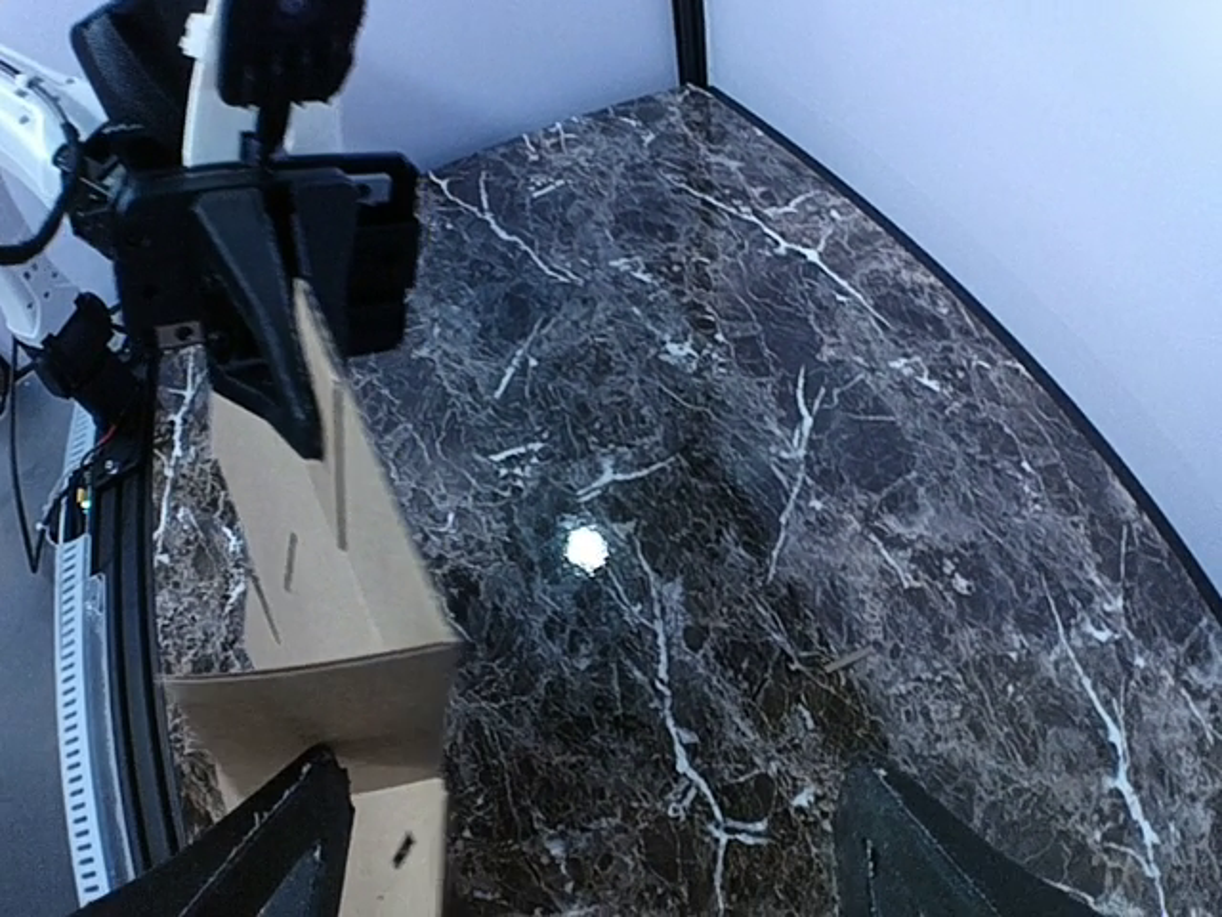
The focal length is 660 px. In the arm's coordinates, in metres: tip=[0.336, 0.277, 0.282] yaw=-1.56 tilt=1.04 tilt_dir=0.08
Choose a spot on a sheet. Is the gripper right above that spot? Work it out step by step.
Sheet: pixel (325, 574)
Where the gripper would land: (656, 829)
Offset right in the image ≈ -0.078 m
Offset up in the image ≈ 0.058 m
Image right, in the arm's axes = (cos(yaw), sin(yaw)) = (cos(-1.56), sin(-1.56)) = (0.011, -1.000)
Image up, in the arm's axes = (-sin(yaw), cos(yaw)) = (1.000, 0.011)
Move = offset right × image right + offset up × image up = -0.078 × (0.011, -1.000) + 0.058 × (1.000, 0.011) = (0.057, 0.079) m
New position = tip + move = (0.336, 0.277) + (0.057, 0.079) = (0.393, 0.356) m
Distance to move = √(0.057² + 0.079²) = 0.097 m
Lined up (within 0.02 m)? 0.097 ≥ 0.02, so no
